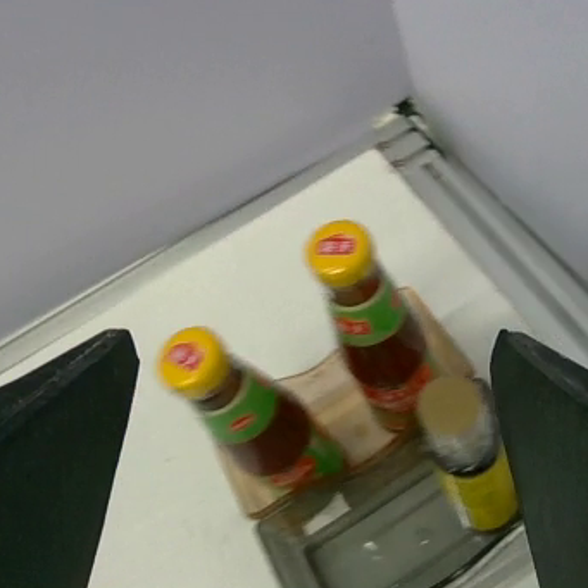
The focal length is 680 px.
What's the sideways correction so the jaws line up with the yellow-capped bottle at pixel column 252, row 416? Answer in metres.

0.029 metres left

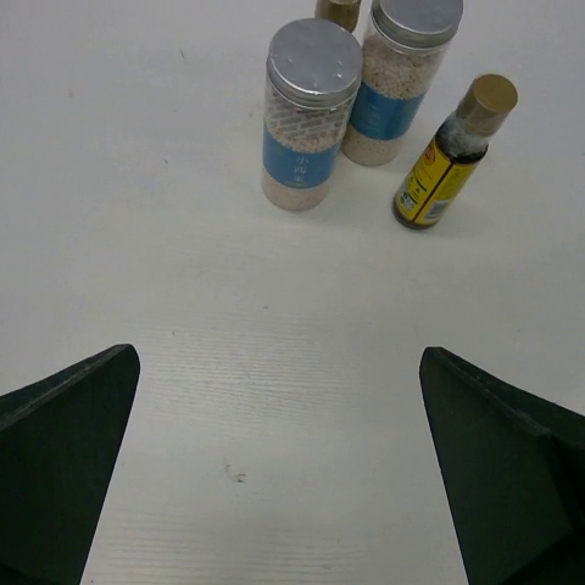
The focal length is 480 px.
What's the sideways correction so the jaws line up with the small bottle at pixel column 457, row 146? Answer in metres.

0.109 metres right

